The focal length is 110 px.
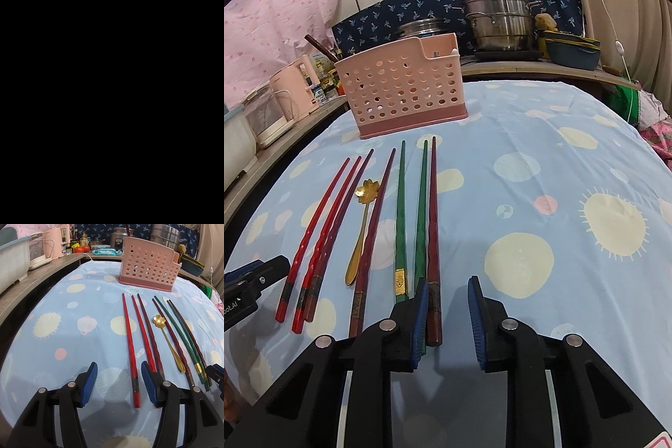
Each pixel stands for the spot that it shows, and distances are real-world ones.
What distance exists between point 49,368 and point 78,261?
23.41 inches

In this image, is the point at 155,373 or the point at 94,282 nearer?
the point at 155,373

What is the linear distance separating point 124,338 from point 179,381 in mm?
111

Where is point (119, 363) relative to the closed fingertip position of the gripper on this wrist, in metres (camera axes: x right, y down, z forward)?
(0.001, 0.003, 0.011)

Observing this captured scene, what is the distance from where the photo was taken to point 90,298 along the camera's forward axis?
22.9cm

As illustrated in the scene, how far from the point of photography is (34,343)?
0.151 m

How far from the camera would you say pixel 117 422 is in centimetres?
9.2

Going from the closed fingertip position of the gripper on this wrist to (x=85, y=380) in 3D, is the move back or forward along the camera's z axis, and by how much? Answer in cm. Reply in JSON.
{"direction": "back", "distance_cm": 4.7}

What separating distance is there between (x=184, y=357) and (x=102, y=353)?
0.132 m

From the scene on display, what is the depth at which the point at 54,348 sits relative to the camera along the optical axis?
148 millimetres

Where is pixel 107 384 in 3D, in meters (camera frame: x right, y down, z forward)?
(-0.007, 0.060, 0.122)

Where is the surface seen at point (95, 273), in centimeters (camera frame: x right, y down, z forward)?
(-6.2, -22.4, 33.1)

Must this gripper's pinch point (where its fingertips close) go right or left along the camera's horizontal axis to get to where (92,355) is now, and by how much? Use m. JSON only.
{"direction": "left", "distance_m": 0.035}

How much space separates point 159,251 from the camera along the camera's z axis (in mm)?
196

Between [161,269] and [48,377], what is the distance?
361mm

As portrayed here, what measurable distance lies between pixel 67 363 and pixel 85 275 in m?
0.305

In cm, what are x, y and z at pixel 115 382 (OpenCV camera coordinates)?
(0.4, 5.8, 12.5)

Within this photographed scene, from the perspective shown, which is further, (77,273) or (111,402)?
(77,273)

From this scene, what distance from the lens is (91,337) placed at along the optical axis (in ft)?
0.539

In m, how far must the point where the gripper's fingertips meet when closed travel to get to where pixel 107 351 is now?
0.030

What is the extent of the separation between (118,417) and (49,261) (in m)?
0.669

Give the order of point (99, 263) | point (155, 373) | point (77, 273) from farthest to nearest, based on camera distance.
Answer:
point (99, 263), point (77, 273), point (155, 373)

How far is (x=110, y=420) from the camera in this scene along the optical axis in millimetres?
93

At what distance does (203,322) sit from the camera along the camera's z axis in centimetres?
21.3

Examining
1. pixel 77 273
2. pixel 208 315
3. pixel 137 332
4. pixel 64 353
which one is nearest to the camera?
pixel 64 353

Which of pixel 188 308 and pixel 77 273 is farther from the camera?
pixel 77 273

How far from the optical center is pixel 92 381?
101mm
